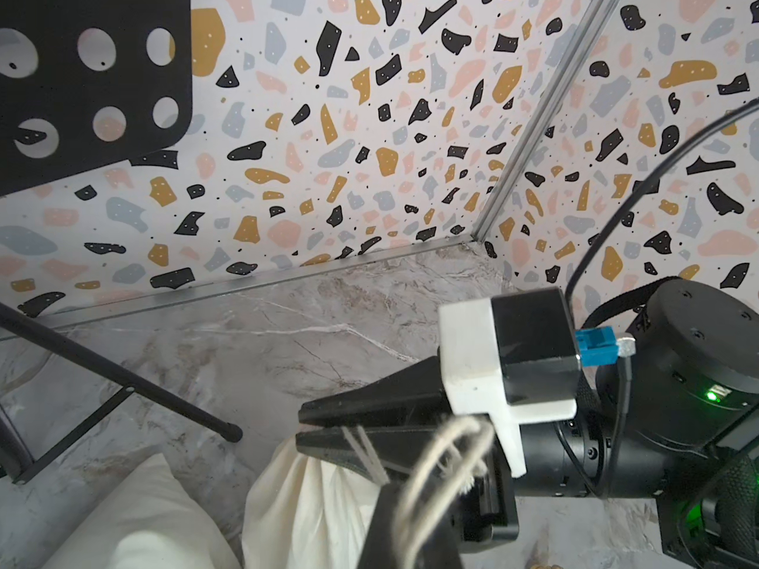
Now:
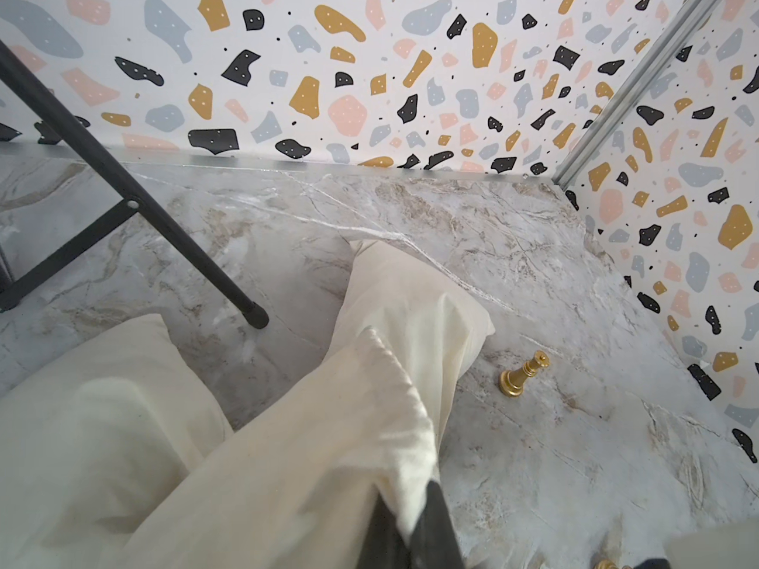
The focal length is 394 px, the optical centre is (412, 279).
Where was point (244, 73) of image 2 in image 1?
[193, 227]
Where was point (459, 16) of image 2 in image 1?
[363, 147]
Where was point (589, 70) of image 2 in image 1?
[479, 155]
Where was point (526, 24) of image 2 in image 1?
[418, 139]
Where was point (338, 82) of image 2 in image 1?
[273, 213]
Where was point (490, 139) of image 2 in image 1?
[410, 220]
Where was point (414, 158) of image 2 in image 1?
[347, 248]
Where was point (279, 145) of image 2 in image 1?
[229, 269]
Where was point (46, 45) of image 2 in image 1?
[26, 250]
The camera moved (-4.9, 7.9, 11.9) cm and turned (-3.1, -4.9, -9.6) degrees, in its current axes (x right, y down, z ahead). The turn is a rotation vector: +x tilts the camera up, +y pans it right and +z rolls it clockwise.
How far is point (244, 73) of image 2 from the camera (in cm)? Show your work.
In image 1: (193, 227)
Lens distortion: small, but non-square pixels can throw off triangulation
Depth ~ 46.4 cm
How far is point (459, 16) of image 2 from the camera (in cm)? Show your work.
In image 1: (363, 147)
Lens distortion: small, but non-square pixels can throw off triangulation
Depth ~ 50.8 cm
